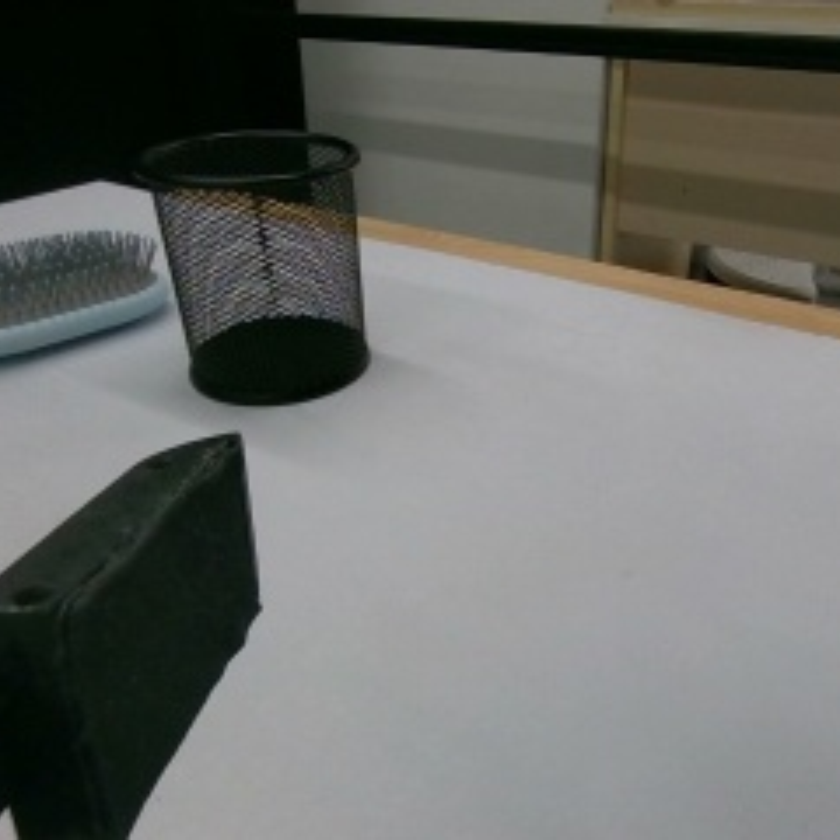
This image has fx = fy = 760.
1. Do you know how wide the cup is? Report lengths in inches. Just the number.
2.9
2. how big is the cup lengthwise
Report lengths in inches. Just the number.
4.9
